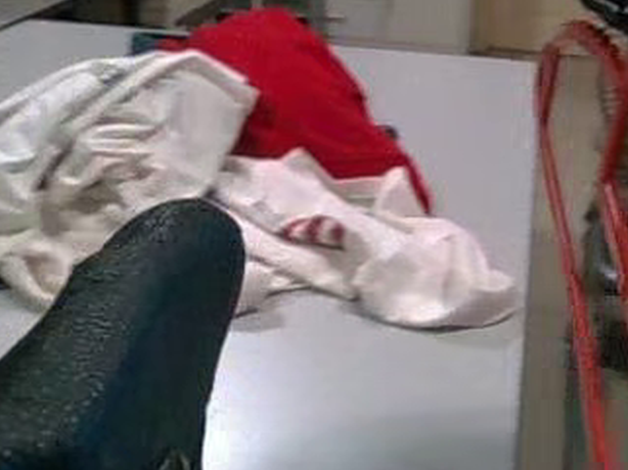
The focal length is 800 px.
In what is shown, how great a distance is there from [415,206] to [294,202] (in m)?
0.09

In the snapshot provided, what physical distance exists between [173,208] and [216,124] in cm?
50.5

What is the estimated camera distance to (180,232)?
0.295 feet

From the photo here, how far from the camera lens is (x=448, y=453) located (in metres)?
0.41

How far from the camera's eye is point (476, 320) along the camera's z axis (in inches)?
19.36

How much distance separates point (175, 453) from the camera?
0.08 meters

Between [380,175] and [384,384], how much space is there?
215mm

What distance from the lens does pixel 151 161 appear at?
55.4 centimetres

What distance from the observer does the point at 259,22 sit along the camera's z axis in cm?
69.4

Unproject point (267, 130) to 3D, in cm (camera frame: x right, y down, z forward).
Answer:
(-3.6, -8.2, 62.8)

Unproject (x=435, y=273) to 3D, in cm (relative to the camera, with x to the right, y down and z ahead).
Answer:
(7.8, 2.5, 50.9)

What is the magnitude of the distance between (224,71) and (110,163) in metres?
0.12

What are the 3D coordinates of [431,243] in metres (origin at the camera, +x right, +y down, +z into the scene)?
(0.079, 0.007, 0.531)

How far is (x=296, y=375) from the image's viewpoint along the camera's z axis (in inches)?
17.88

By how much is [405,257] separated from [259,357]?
117 millimetres

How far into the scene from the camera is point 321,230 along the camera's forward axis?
21.32 inches

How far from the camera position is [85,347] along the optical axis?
2.65 inches
